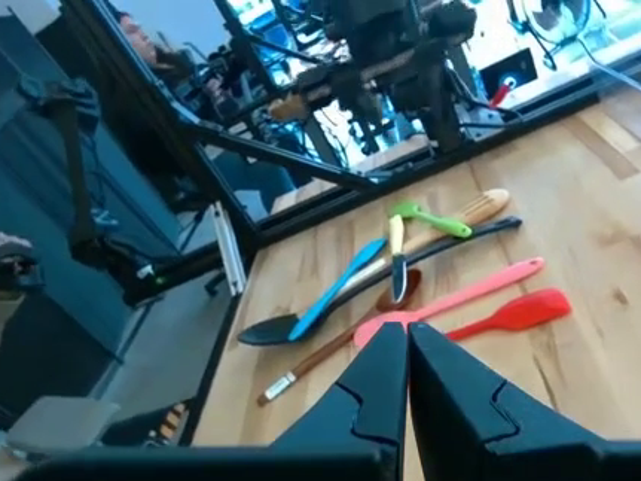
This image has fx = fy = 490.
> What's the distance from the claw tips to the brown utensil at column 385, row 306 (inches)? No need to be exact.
About 17 inches.
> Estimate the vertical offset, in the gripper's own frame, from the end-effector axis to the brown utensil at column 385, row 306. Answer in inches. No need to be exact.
7 inches down.
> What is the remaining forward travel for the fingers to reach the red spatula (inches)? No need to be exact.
About 12 inches.
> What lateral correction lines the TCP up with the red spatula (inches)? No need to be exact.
6 inches right.
